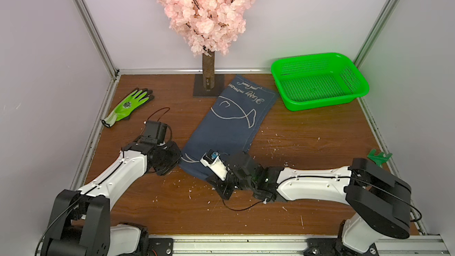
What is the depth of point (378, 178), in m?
0.47
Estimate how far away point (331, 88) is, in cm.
115.8
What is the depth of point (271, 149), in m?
0.97
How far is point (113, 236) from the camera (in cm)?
52.7
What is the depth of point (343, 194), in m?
0.47
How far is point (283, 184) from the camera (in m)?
0.59
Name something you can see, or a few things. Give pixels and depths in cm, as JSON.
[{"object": "green black work glove", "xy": [140, 96], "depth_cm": 111.5}, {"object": "green plastic basket", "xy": [316, 81], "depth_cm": 119.0}, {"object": "aluminium front rail", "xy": [281, 253], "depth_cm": 76.0}]
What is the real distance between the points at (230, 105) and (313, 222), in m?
0.53
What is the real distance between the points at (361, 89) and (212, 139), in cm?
66.5
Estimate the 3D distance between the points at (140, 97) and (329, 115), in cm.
82.3
